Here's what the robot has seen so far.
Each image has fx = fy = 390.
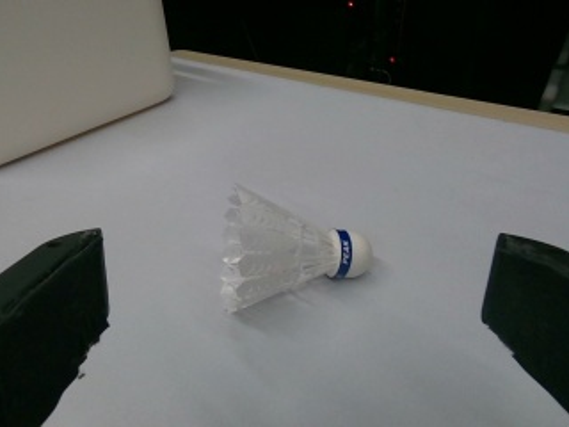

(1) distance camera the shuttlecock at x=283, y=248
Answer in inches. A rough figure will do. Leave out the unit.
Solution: 8
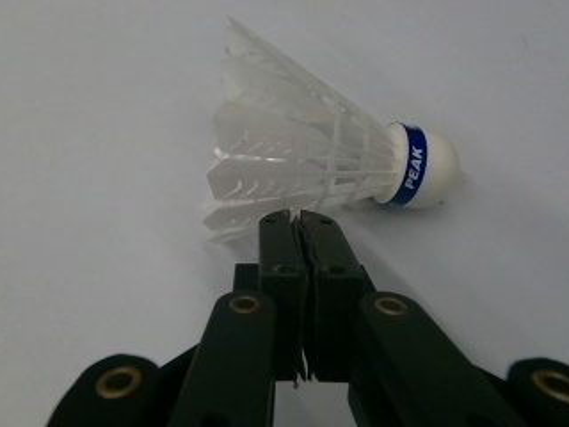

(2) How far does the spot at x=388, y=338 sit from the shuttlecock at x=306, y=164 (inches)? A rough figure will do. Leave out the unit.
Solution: 2
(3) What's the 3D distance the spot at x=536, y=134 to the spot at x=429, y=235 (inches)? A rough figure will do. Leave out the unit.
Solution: 2
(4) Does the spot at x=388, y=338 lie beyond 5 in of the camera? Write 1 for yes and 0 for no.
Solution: 0
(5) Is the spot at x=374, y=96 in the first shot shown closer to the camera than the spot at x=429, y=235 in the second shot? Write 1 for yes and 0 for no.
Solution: 0
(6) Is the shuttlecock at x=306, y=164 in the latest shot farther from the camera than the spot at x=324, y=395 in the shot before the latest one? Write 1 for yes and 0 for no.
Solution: 0
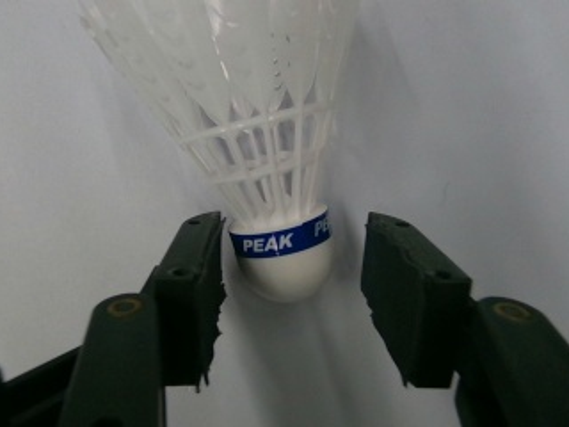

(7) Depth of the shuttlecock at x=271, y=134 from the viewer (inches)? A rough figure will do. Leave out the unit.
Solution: 3
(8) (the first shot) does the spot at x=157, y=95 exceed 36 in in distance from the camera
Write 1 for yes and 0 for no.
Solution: 0
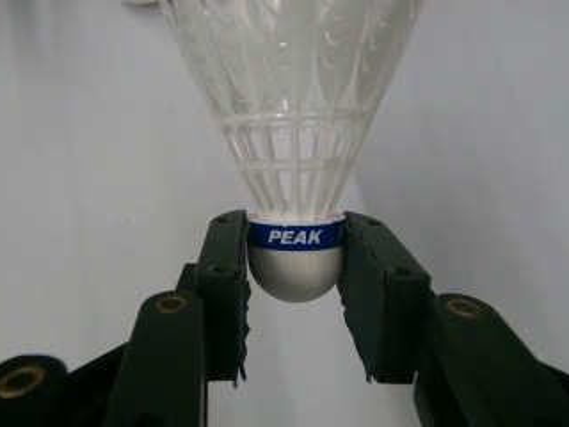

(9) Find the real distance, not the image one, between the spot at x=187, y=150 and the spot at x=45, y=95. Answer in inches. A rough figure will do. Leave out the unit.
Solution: 4
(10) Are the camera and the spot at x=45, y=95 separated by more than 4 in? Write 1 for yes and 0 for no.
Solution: 1
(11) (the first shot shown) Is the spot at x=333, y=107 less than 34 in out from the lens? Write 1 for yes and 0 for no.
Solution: 1
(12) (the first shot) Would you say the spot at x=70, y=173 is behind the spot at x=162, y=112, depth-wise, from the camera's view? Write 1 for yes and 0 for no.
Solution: 0
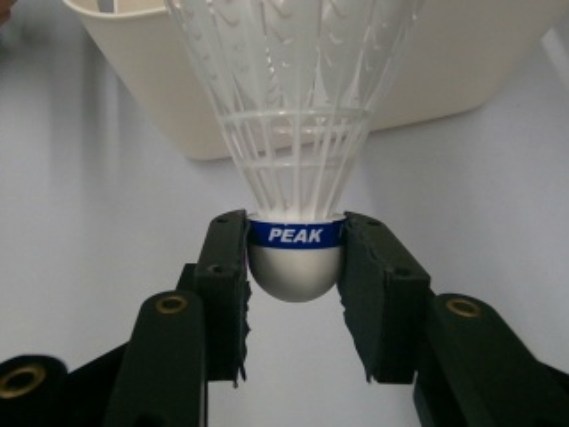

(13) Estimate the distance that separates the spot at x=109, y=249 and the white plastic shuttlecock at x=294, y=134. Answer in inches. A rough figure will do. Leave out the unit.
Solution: 9
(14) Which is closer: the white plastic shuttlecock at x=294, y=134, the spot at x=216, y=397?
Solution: white plastic shuttlecock at x=294, y=134
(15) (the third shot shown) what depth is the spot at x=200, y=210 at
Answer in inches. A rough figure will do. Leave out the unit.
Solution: 4
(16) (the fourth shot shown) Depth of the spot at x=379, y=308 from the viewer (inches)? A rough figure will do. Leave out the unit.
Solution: 3
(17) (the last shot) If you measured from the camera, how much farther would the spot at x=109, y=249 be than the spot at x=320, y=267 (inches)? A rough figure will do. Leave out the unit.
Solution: 7
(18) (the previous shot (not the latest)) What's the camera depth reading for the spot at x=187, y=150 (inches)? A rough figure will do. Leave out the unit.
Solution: 9
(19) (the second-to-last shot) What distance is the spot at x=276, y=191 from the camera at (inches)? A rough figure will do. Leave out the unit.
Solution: 3
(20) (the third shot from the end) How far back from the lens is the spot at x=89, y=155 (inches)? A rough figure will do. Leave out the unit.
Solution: 4
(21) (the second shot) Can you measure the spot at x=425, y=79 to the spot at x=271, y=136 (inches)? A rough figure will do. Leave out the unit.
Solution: 3
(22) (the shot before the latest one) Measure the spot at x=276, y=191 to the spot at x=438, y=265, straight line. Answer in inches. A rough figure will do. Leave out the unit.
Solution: 6
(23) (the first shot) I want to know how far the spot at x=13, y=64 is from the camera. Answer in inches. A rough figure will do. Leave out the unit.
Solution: 12
